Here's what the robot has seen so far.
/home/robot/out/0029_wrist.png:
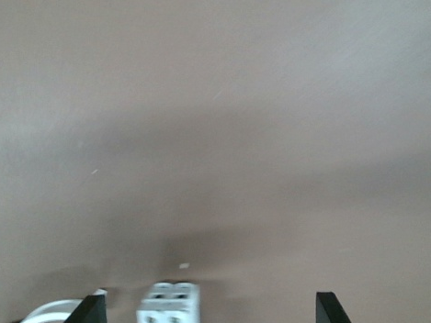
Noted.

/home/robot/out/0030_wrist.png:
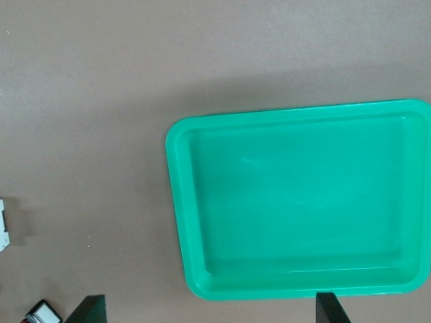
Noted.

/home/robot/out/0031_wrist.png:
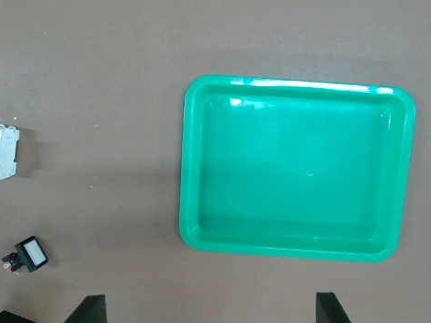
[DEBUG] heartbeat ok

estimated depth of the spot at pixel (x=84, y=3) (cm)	54.1
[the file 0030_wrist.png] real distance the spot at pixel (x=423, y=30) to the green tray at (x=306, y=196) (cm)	24.5
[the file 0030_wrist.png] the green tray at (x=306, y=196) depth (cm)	47.6
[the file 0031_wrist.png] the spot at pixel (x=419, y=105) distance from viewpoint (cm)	51.5
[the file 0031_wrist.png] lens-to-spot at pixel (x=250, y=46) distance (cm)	52.8
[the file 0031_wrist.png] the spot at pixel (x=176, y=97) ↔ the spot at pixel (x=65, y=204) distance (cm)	25.1
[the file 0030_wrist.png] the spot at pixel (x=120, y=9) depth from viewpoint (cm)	44.4
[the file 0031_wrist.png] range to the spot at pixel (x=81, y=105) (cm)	56.2
